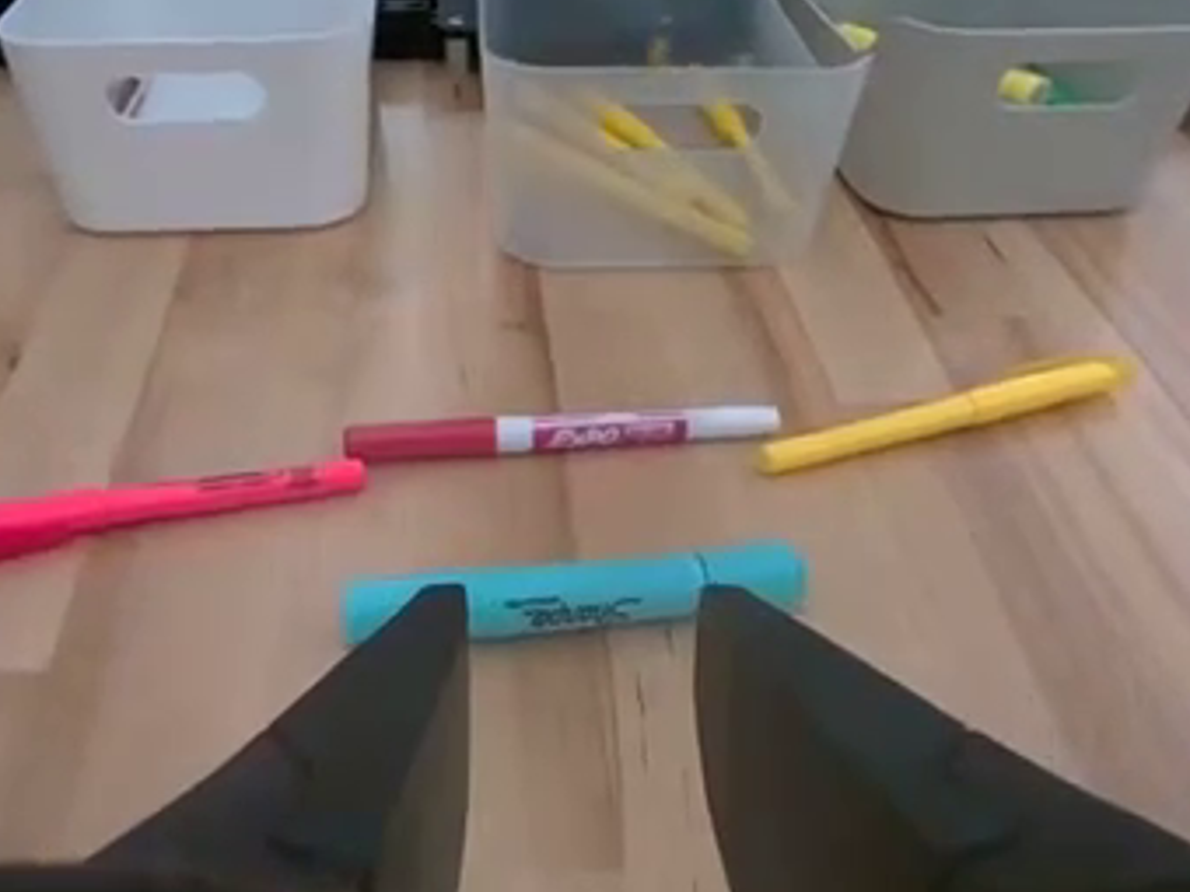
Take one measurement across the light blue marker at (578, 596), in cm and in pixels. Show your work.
True size ≈ 12.0 cm
Edge pixels: (340, 616), (807, 577)
Size in the image = √((807 - 340)² + (616 - 577)²) = 469 px
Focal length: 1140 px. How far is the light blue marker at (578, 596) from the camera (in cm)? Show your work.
Depth = focal length × true size / size in the image = 1140 × 12.0 / 469 = 29.2 cm
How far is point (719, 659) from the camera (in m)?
0.10
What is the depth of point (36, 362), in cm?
38.9
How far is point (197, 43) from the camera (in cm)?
40.3
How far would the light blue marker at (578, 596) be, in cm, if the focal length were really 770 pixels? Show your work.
Depth = focal length × true size / size in the image = 770 × 12.0 / 469 = 19.7 cm
